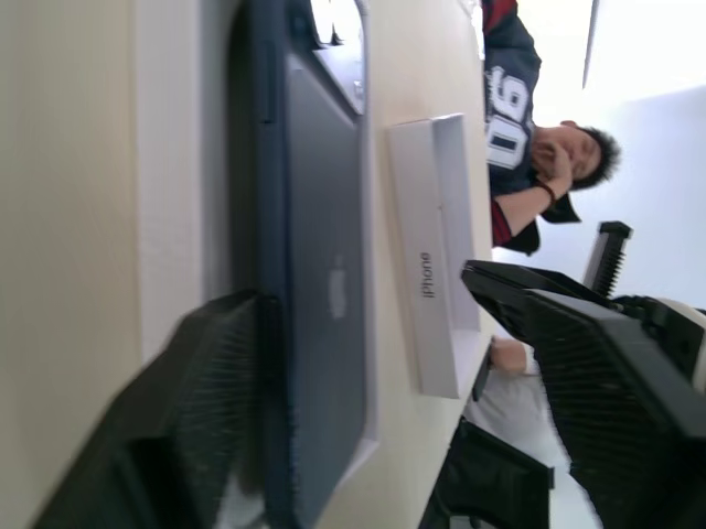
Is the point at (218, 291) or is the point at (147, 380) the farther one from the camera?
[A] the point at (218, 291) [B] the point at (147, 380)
A
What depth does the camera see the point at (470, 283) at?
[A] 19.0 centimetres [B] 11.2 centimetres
A
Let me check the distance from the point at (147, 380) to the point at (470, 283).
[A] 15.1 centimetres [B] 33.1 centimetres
A
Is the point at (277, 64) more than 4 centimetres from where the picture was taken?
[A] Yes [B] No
A
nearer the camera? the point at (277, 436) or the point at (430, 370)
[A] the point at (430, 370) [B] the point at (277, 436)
B
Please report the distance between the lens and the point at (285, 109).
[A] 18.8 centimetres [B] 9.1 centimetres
B
